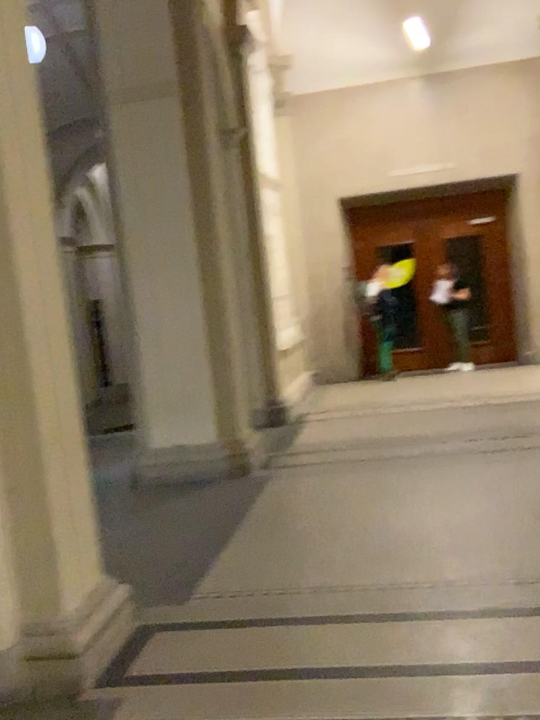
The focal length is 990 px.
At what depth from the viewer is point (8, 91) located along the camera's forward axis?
12.8 ft

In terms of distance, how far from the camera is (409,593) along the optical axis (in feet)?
14.9

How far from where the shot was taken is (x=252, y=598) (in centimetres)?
468

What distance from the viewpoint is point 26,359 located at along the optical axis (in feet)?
13.2

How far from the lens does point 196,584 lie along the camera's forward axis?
494 cm

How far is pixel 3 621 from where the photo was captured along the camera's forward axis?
3.83 metres

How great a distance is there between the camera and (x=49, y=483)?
4.11m

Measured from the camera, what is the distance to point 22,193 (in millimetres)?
4002

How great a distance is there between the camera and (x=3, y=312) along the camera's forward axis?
3.93 metres
